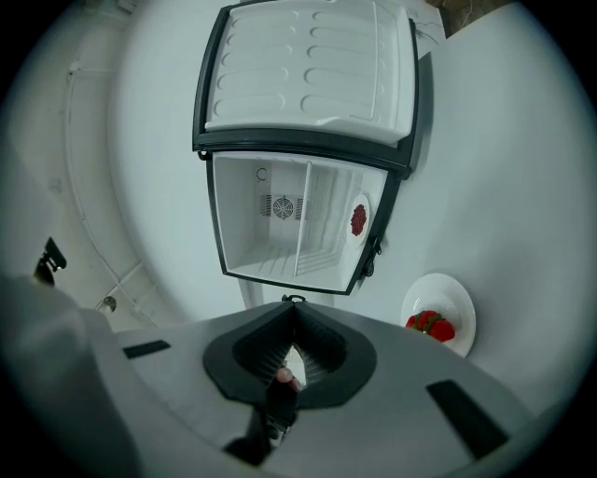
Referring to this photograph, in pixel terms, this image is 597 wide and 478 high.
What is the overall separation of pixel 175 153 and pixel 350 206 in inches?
42.01

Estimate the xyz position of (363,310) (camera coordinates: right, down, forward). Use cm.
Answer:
(21.8, 24.7, 40.7)

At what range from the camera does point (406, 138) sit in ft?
0.627

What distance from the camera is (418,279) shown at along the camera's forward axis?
206 millimetres

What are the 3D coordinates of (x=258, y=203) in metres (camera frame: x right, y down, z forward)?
(-0.157, -0.129, 0.559)

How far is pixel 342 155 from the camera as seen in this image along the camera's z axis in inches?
9.38

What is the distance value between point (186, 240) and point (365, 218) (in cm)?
127.3

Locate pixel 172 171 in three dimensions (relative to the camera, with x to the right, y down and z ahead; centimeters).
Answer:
(-84.2, -43.2, 71.3)

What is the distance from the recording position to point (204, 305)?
149.9cm

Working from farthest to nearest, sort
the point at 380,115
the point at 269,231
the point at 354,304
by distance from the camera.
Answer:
the point at 269,231, the point at 354,304, the point at 380,115

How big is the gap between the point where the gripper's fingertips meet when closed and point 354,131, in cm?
26.6

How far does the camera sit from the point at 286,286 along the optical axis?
460 mm

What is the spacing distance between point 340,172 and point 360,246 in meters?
0.275

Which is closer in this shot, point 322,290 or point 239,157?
point 239,157

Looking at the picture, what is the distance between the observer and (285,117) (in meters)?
0.206

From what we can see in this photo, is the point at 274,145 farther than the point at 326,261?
No

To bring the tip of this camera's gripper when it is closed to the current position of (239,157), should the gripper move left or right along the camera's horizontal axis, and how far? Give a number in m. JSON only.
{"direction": "left", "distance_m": 0.137}

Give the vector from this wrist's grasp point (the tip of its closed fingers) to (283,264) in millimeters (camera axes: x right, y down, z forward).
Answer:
(-46, 58, 416)

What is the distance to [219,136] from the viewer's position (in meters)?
0.226

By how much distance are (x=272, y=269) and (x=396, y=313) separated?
39.6cm

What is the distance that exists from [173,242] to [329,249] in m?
1.311

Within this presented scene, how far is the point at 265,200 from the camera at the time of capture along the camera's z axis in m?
0.549

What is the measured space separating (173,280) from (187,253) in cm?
70.7

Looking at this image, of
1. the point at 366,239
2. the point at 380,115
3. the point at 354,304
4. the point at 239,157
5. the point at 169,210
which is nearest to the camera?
the point at 380,115

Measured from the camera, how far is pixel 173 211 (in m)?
0.866

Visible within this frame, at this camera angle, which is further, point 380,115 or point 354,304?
point 354,304

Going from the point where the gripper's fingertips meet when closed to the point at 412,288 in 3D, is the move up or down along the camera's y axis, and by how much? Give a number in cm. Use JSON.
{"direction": "down", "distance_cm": 5.0}
